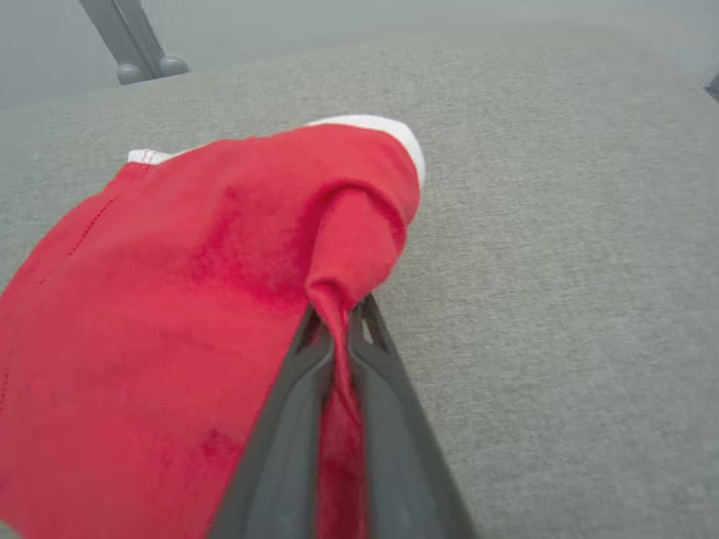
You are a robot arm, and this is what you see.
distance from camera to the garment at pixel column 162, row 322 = 11.4cm
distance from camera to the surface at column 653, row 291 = 18.0cm
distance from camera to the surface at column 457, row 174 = 21.4cm
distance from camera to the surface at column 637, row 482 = 14.2cm
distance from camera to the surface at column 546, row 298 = 17.7cm
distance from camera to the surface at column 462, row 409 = 15.2cm
